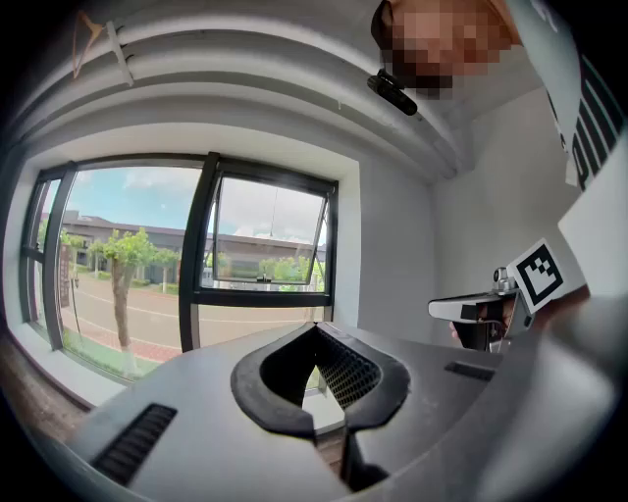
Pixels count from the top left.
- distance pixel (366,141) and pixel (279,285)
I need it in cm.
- ~130.3 cm
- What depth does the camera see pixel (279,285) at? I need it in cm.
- ~118.5 cm
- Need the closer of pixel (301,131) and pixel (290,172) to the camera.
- Pixel (301,131)
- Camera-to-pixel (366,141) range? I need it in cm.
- ~89.5 cm
